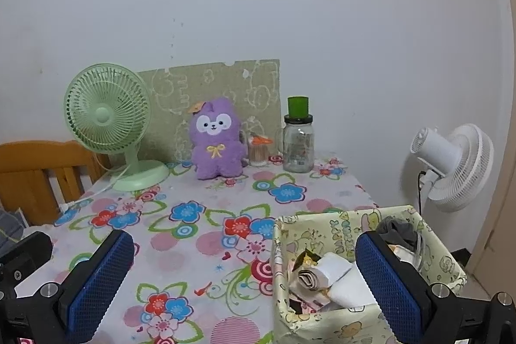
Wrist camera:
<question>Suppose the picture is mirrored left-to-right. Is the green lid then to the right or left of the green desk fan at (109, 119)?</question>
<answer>Left.</answer>
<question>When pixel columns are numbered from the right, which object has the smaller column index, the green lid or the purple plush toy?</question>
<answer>The green lid.</answer>
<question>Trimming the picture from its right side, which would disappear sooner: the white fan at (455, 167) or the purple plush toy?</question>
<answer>The white fan.</answer>
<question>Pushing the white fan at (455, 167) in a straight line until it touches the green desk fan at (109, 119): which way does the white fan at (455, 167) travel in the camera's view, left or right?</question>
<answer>Left.</answer>
